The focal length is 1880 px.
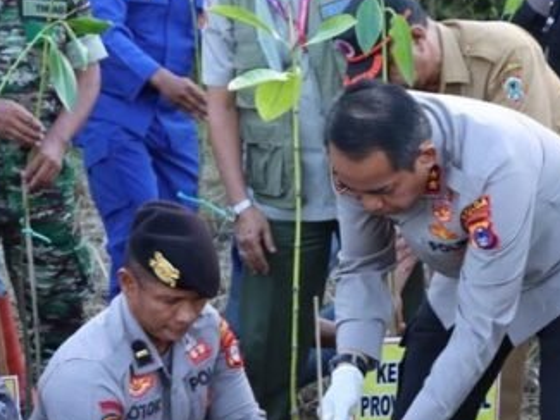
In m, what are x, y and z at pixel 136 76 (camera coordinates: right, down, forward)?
(-0.43, -0.40, 5.68)

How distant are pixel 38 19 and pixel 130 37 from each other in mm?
951

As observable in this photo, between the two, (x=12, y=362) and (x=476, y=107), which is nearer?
(x=476, y=107)

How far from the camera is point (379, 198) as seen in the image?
138 inches

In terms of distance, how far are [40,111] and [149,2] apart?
99 cm

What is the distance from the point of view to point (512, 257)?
11.6ft

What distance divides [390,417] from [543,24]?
321cm

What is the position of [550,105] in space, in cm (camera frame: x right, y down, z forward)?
(66, -25, 464)

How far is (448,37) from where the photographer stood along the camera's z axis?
14.7ft

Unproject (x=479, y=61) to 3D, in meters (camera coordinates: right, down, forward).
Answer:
(0.47, -0.35, 4.53)

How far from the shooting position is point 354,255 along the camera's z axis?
12.9 feet

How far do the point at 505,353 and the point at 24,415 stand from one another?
1.62 metres

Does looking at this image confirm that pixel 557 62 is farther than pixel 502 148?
Yes

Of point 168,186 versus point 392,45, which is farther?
point 168,186

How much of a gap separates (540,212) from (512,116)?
200mm

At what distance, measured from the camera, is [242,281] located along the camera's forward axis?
5.15m

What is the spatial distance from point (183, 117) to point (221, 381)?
202 centimetres

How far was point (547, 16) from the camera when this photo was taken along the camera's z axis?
7057mm

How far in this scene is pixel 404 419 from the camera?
363 cm

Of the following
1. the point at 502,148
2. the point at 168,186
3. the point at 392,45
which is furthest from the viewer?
the point at 168,186

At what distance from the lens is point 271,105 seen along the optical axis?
3486 mm

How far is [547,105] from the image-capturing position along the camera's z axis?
4611 mm

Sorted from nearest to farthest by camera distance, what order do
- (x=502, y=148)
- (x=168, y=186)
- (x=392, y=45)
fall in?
(x=502, y=148), (x=392, y=45), (x=168, y=186)
